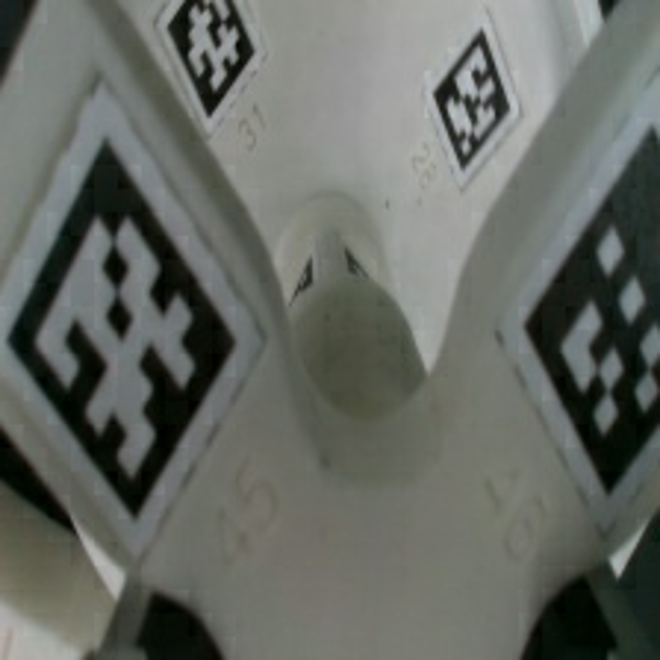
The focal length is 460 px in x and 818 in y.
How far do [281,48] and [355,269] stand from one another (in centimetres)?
5.5

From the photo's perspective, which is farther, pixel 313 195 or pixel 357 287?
pixel 313 195

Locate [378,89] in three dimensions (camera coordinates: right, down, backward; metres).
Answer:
(0.015, -0.045, -0.159)

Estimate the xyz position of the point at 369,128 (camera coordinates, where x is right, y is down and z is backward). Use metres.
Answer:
(0.012, -0.038, -0.161)

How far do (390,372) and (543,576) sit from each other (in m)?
0.03

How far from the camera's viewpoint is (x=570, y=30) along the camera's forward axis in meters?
0.15

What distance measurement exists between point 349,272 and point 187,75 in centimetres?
7.3

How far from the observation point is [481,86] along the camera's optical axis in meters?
0.16

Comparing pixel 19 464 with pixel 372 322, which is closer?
pixel 372 322

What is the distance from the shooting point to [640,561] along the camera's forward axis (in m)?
0.21

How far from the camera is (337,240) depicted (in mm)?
138

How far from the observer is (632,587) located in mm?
212

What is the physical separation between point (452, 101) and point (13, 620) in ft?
0.59

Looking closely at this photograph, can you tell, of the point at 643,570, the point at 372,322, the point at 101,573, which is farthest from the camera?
the point at 643,570

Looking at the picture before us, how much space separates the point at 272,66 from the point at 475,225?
0.08 meters

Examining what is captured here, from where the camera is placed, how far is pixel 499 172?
0.17 m

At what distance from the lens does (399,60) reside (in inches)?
6.19

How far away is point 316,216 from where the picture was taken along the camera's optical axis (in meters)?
0.16

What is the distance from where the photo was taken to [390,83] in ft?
0.52

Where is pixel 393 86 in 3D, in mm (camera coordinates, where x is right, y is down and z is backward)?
(20, -46, -159)

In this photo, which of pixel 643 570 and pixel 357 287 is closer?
pixel 357 287

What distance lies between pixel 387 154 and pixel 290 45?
39mm

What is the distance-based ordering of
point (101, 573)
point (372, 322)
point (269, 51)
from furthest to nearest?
point (101, 573) → point (269, 51) → point (372, 322)
